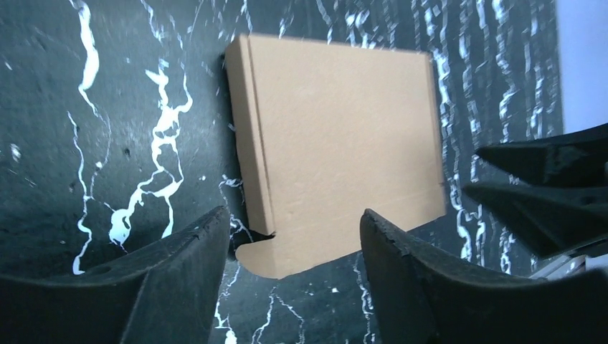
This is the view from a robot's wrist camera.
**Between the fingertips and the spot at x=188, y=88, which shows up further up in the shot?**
the spot at x=188, y=88

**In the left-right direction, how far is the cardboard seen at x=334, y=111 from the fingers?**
right by 2.9 cm

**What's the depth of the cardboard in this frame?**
approximately 23.3 cm

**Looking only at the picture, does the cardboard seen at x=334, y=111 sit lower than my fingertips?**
no

